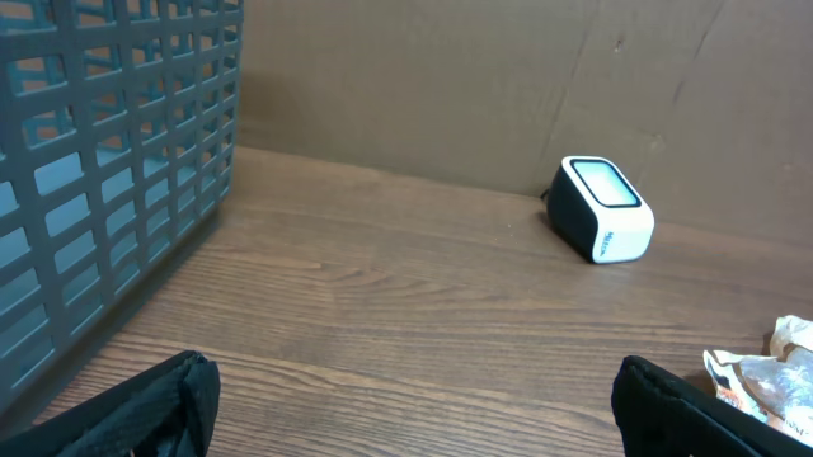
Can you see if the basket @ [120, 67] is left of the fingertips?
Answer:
yes
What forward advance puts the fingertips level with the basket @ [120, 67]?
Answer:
16.0 centimeters
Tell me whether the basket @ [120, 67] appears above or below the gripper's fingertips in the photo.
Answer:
above
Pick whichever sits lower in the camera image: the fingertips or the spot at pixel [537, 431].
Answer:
the spot at pixel [537, 431]
